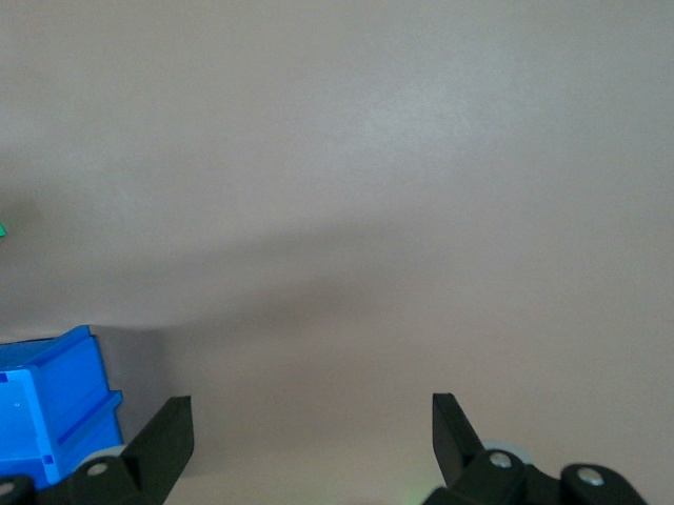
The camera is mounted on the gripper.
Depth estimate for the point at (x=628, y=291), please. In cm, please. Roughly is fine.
58
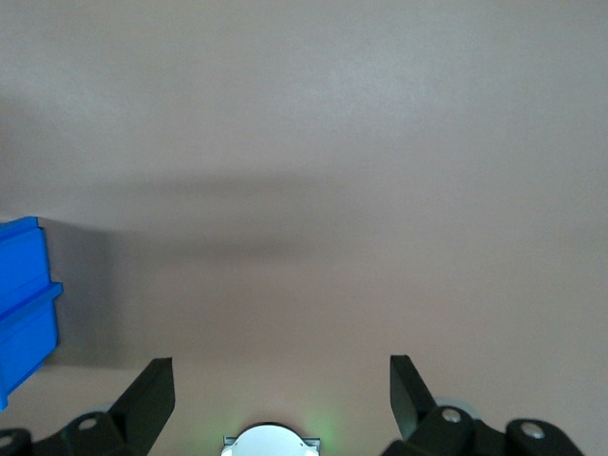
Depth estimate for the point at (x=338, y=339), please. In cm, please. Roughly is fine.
65
